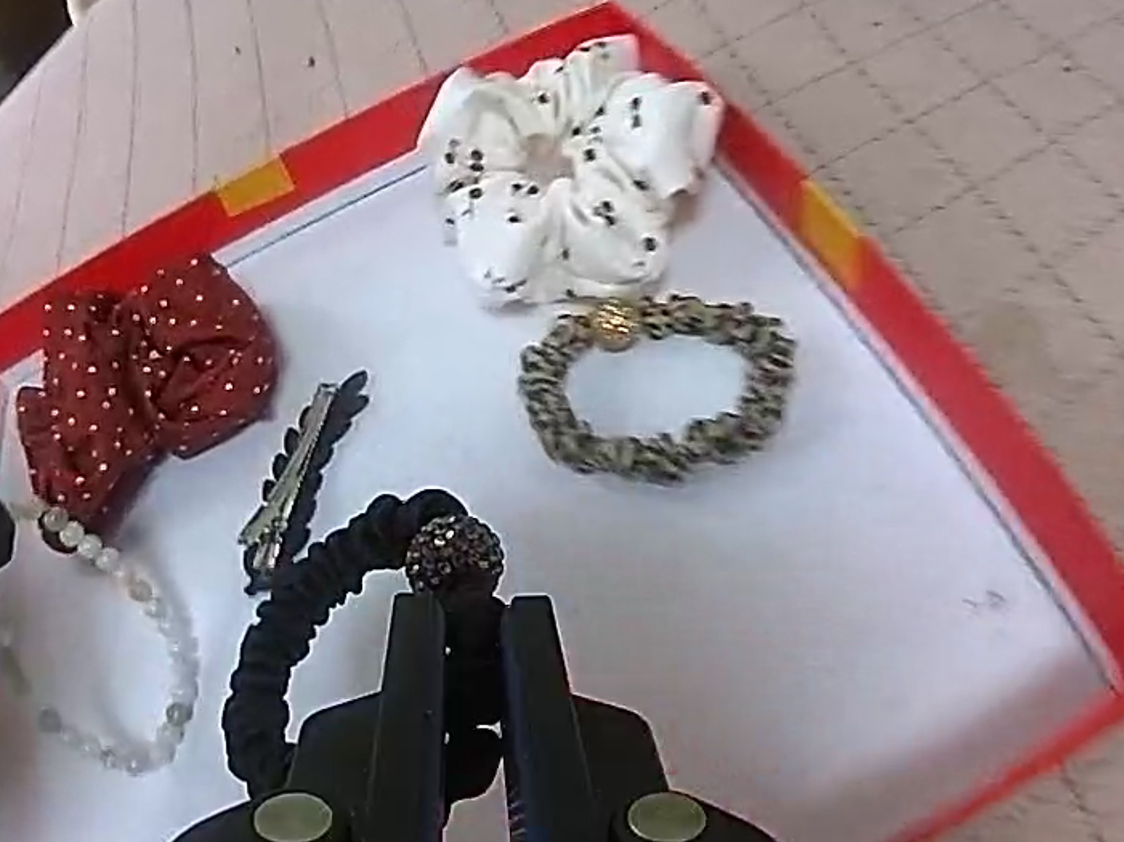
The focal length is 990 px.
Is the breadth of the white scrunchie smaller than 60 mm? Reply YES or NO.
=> NO
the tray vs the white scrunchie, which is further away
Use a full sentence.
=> Of the pair the tray and the white scrunchie, the one farther out is the white scrunchie.
